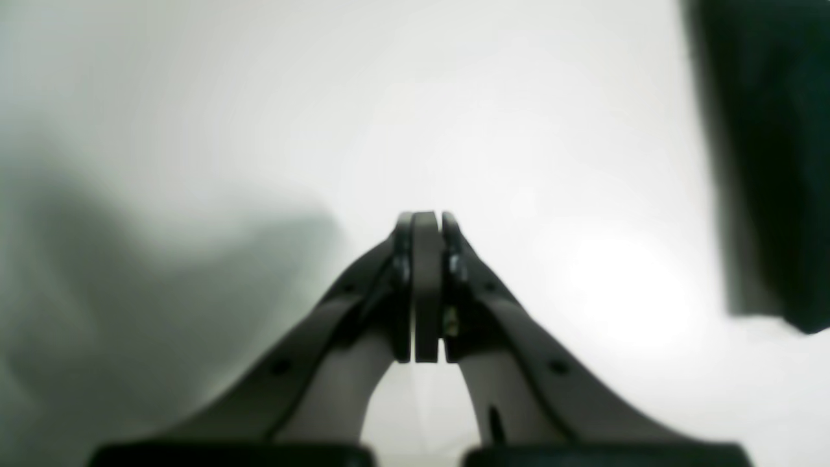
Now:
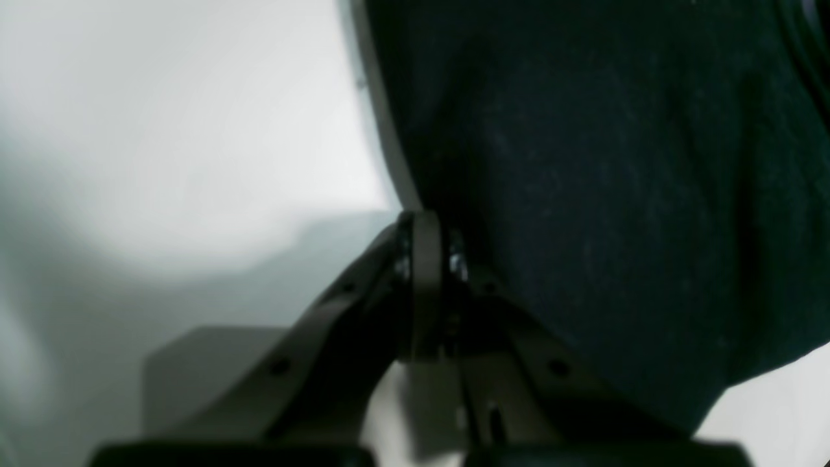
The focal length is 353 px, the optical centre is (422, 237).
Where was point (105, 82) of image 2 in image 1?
[558, 47]
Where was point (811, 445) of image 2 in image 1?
out of view
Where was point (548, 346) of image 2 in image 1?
on the gripper
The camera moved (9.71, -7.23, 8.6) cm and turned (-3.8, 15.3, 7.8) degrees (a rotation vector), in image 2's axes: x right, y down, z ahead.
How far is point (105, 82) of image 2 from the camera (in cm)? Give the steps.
Match in image 1: (558, 47)
Lens distortion: small
With the camera's turn undone = (558, 47) rotated by (3.8, -15.3, -7.8) degrees = (434, 17)
Shift in x = 434 - 105 = 329 px
Pixels from centre = 434 - 422 = 12 px
Depth = (focal length · move right - pixels from centre · move ahead) / shift = (353 · 9.71 - 12 · 8.6) / 329 = (3427.63 - 103.2) / 329 = 3324.43 / 329 = 10.1 cm
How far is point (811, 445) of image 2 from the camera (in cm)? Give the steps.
Match in image 1: out of view, so can't triangulate
Depth by eye ≈ 17.2 cm
